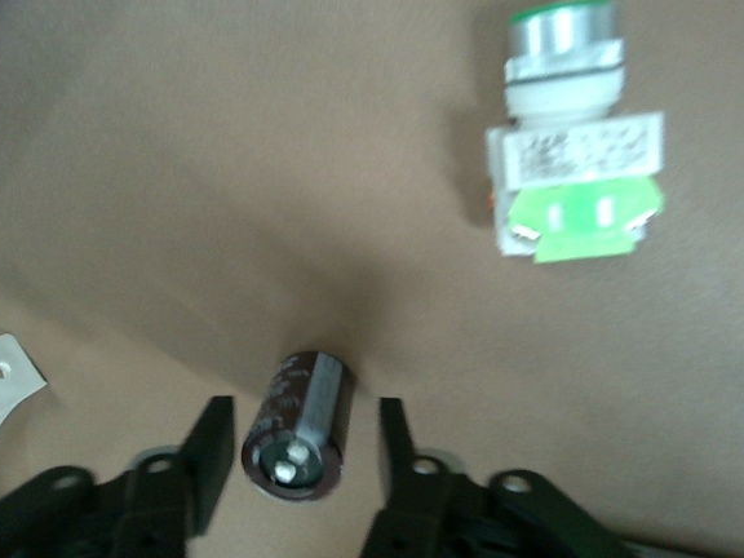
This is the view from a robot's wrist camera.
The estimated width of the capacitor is 27 millimeters.
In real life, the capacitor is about 47 millimeters long.
